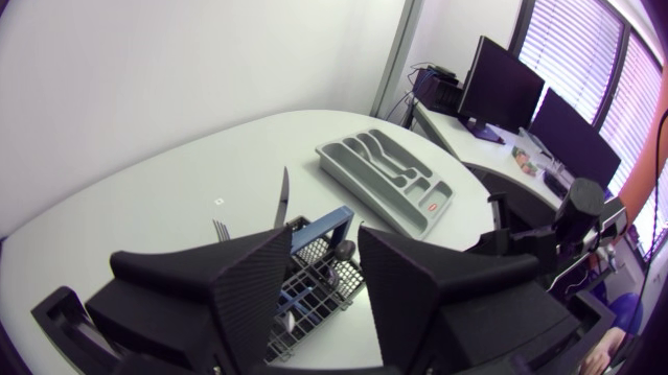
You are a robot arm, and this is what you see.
What's the distance from my viewpoint to the spot at (x=452, y=74) in cm? Digits only. Answer: 117.2
How far is the spot at (x=501, y=131) from me, looking through this camera in cm? Digits only. Answer: 143.3
The spot at (x=275, y=127) or the spot at (x=322, y=146), which one's closer? Answer: spot at (x=322, y=146)
the depth at the spot at (x=263, y=310) in cm? Digits only. Answer: 7.3
Depth check: is the spot at (x=316, y=138) in front of the spot at (x=142, y=195) from the camera's point of view? (Y/N) Answer: N
